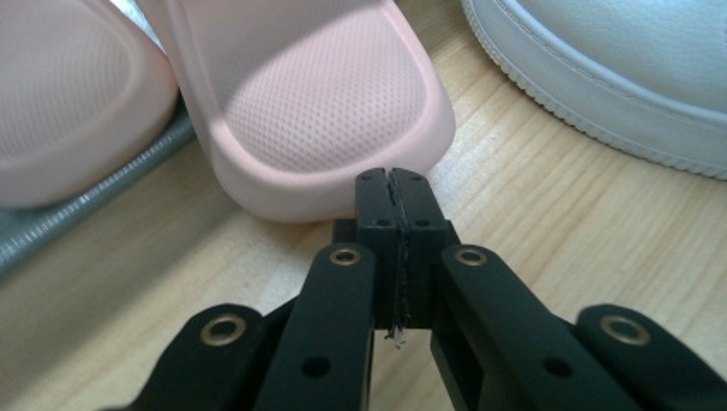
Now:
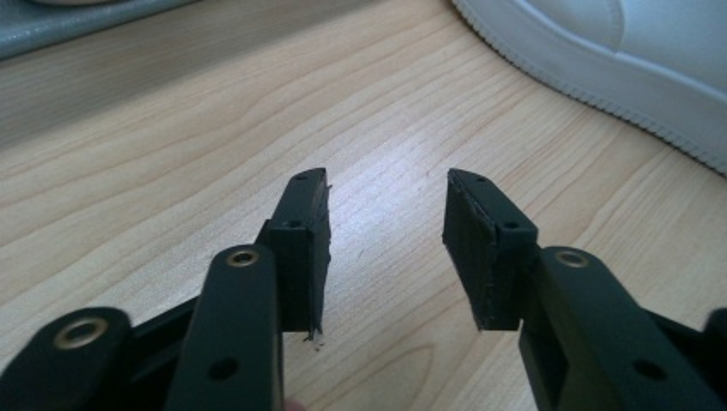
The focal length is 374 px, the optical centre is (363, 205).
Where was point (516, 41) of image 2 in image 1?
[590, 111]
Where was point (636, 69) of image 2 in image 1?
out of view
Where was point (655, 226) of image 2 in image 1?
out of view
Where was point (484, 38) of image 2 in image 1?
[542, 105]
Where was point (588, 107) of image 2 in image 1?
[704, 178]
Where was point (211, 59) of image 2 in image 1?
[217, 218]
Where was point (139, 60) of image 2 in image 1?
[140, 240]
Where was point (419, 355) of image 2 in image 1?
out of view
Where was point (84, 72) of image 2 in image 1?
[86, 270]
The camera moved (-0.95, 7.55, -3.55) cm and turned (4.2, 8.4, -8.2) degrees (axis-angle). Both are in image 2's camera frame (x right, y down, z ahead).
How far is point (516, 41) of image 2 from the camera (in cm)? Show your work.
Match in image 1: (590, 111)
Lens distortion: small
Corrected for the turn = (590, 111) rotated by (-4.2, -8.4, 8.2) degrees = (527, 172)
Parallax in y = 172 - 41 = 131 px
Pixels from centre = 172 - 205 = -33 px
Depth = (focal length · move down - pixels from centre · move ahead) / parallax = (374 · 7.55 - (-33) · (-3.55)) / 131 = (2823.7 - 117.15) / 131 = 2706.55 / 131 = 20.7 cm
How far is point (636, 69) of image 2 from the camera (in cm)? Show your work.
Match in image 1: out of view, so can't triangulate
Estimated depth ≈ 18.5 cm
